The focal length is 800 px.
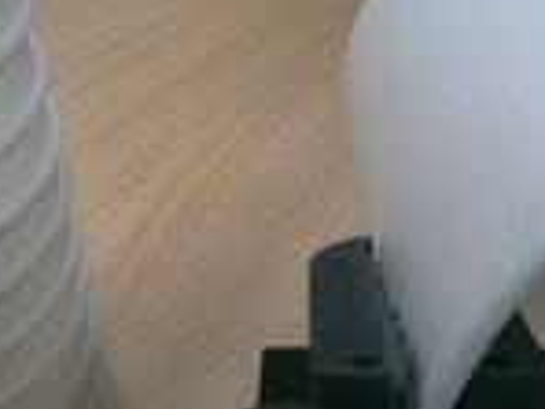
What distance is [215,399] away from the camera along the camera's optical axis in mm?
236

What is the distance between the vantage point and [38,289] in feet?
0.53

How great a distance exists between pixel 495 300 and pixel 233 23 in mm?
354

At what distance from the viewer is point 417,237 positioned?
92 millimetres

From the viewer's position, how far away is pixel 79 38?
1.282ft

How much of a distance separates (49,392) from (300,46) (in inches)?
10.07

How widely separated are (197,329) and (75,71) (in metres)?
0.16

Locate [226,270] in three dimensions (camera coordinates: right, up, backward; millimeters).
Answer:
(-16, -23, -276)

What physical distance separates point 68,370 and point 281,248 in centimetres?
11.7

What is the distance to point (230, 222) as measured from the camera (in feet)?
0.97

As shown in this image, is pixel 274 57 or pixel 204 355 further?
pixel 274 57

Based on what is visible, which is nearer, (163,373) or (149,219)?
(163,373)

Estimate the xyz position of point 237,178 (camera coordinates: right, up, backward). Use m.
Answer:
(-0.013, 0.010, -0.315)

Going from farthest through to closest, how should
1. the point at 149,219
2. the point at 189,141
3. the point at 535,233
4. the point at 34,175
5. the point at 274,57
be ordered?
the point at 274,57, the point at 189,141, the point at 149,219, the point at 34,175, the point at 535,233

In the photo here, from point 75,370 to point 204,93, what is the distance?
7.67 inches

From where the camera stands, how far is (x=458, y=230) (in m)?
0.08

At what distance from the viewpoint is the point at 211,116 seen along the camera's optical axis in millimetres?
347

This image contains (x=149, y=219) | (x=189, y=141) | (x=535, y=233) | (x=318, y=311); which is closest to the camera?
(x=535, y=233)

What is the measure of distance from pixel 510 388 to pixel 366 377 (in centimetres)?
1.4

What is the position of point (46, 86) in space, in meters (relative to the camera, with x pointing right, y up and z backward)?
(-0.043, 0.022, -0.155)

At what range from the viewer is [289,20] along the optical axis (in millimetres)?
414

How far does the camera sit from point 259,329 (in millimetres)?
257
